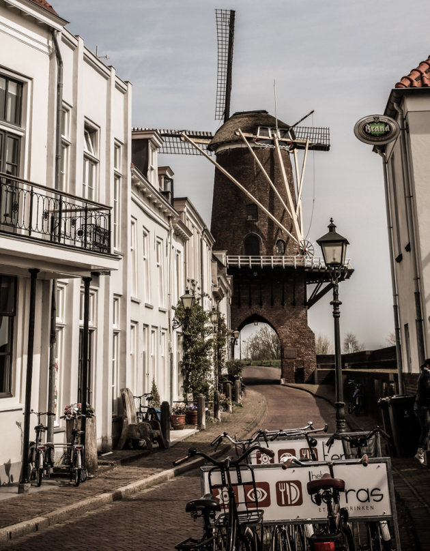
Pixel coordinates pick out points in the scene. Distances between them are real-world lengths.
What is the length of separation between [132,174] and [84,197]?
4135mm

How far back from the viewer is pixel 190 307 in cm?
2136

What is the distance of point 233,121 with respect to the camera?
54.8 meters

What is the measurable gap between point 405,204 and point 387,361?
14772 mm

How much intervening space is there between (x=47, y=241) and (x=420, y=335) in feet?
29.4

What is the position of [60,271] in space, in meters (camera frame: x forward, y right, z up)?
(11.61, -2.72, 0.07)

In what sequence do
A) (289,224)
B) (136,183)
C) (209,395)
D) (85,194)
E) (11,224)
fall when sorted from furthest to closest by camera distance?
1. (289,224)
2. (209,395)
3. (136,183)
4. (85,194)
5. (11,224)

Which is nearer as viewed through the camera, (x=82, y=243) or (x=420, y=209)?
(x=82, y=243)

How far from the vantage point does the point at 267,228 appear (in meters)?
53.2

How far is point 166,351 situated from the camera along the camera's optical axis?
74.2 feet

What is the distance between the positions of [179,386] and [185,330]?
210 centimetres

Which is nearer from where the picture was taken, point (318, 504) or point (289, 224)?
point (318, 504)

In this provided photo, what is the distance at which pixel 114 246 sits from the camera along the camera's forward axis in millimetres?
16328

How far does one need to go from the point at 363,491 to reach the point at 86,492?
18.7ft

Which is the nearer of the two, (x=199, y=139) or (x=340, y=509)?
(x=340, y=509)

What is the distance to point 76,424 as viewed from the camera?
37.1 feet

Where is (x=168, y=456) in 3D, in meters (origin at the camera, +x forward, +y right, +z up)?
(14.55, -1.01, -3.99)

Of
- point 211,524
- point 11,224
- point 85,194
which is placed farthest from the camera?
point 85,194

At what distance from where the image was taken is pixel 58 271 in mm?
11523

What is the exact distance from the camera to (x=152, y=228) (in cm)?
2123

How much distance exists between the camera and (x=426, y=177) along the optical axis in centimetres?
1538

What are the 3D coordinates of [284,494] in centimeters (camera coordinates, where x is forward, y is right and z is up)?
(551, 58, -182)

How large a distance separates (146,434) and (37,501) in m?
6.28
